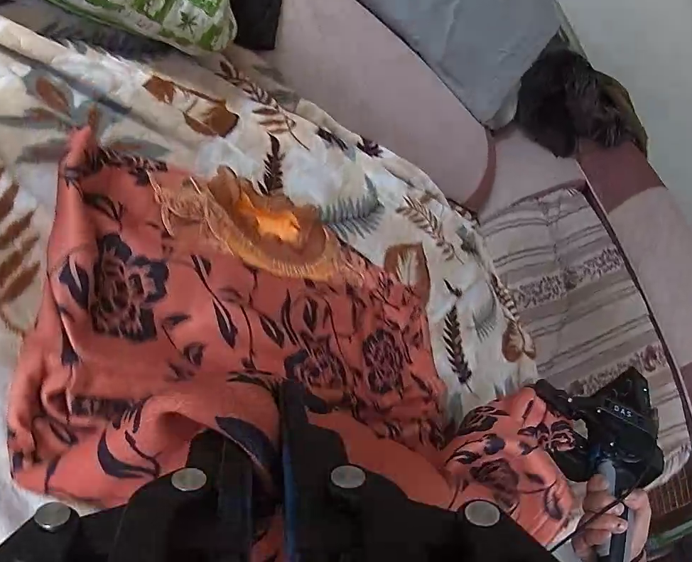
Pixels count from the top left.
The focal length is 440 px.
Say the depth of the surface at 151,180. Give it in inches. Estimated at 12.9 inches.
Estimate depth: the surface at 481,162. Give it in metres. I'd say 0.976 metres.
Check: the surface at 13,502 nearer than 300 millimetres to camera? Yes
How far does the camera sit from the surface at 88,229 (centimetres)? Somewhere near 22.6 centimetres.
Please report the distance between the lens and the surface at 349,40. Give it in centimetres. The depth is 65.1 centimetres.
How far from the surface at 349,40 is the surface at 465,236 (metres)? The distance is about 0.518 metres.
